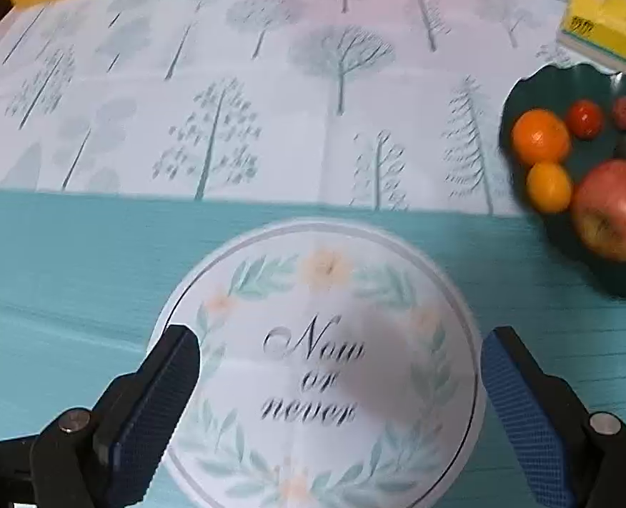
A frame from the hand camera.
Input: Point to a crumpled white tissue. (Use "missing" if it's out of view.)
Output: missing
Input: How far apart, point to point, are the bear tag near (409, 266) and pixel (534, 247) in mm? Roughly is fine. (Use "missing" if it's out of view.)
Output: missing
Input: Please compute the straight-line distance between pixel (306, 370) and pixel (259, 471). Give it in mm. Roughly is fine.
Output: 65 millimeters
